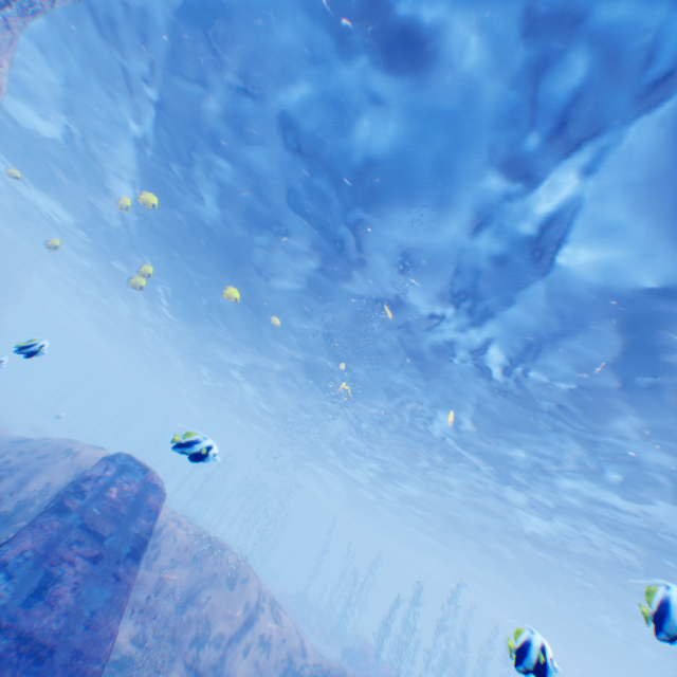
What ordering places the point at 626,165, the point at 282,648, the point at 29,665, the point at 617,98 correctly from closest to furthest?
1. the point at 29,665
2. the point at 617,98
3. the point at 626,165
4. the point at 282,648

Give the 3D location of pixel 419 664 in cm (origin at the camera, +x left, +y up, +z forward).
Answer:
(-1266, -5104, 5294)

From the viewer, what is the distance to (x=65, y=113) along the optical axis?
14.6 meters

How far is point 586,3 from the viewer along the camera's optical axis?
209 inches

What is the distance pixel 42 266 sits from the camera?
39312mm

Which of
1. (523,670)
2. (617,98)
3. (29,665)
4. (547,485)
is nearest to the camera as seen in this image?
(523,670)

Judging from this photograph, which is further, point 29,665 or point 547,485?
point 547,485

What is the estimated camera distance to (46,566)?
5.68 m

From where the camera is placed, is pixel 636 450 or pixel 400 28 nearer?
pixel 400 28

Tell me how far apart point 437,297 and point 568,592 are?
3310 cm

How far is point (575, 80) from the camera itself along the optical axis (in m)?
5.98

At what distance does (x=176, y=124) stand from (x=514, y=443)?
62.2ft

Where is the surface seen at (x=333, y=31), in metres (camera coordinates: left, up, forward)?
(0.10, 6.62, 7.30)

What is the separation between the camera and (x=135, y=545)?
6945 millimetres

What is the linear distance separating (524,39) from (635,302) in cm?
635

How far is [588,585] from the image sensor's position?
24.9 metres

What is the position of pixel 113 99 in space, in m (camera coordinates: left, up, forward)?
(8.25, 8.75, 12.42)

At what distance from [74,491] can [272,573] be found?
42585 mm

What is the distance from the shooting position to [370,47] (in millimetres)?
7168

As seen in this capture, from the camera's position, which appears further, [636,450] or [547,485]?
[547,485]

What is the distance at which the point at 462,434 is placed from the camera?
57.9 ft

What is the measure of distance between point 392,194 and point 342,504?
5779 cm

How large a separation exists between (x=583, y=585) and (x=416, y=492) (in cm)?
1337
